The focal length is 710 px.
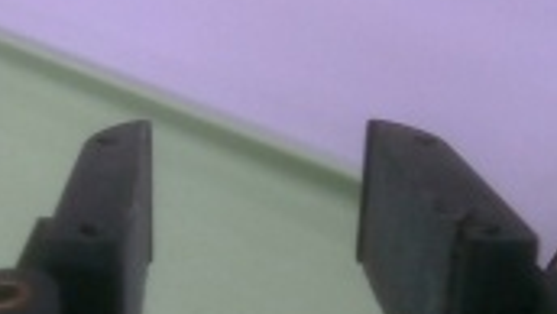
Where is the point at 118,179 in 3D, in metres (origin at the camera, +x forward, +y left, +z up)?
(0.085, 0.020, -0.003)

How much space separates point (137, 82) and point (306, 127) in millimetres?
60

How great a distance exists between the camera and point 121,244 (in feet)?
0.242

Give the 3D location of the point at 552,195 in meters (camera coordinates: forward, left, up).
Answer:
(0.219, -0.080, -0.011)

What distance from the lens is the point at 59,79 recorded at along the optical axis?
242 millimetres

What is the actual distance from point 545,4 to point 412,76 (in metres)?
0.051

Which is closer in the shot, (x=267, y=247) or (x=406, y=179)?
(x=406, y=179)

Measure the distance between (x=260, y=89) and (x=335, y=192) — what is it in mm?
43

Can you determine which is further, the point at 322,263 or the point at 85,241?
the point at 322,263

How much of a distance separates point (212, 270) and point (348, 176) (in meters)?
0.051

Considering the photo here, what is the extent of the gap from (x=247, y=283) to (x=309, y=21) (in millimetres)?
93

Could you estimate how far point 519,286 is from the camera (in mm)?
74

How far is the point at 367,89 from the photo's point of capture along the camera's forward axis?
23.6cm

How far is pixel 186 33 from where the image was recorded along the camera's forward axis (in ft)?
0.813

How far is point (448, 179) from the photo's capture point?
3.33 inches

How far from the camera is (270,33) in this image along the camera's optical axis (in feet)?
0.807

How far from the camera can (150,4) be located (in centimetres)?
25.4

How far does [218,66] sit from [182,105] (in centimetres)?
1.9

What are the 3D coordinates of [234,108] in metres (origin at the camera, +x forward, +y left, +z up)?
(0.235, 0.015, 0.016)

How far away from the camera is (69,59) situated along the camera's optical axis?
243 millimetres
